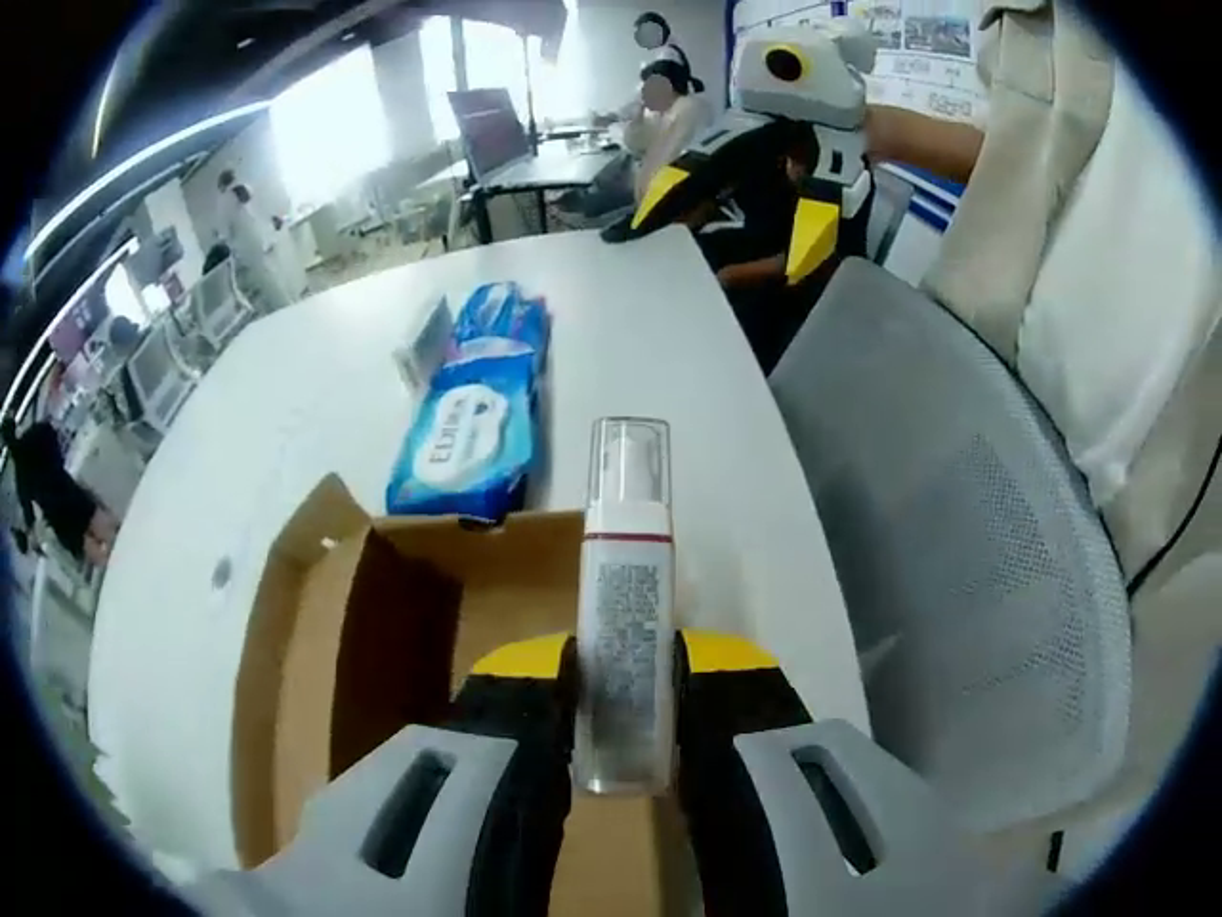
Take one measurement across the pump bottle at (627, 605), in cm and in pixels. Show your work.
Physical size ≈ 2.6 cm
Endpoints: (579, 604), (673, 607)
Size in the image = √((673 - 579)² + (607 - 604)²) = 94 px
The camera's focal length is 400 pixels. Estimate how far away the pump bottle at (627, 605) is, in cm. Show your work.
Distance from the camera = focal length × physical size / size in the image = 400 × 2.6 / 94 = 11.1 cm
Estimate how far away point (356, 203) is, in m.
3.02
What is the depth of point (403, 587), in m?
0.21
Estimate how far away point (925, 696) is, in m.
0.17
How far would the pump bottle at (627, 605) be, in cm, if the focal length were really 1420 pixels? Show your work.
Distance from the camera = focal length × physical size / size in the image = 1420 × 2.6 / 94 = 39.3 cm
